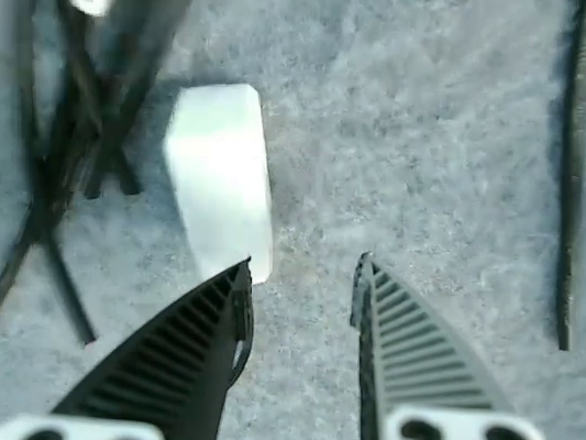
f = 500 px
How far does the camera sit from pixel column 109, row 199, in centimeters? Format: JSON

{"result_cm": 17.9}

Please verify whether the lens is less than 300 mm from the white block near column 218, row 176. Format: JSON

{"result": true}

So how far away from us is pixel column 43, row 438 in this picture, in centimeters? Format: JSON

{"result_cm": 7.4}

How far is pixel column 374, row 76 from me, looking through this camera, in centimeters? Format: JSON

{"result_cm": 16.4}

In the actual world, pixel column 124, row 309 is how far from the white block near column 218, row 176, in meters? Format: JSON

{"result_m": 0.084}

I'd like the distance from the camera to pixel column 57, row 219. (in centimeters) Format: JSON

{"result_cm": 18.1}

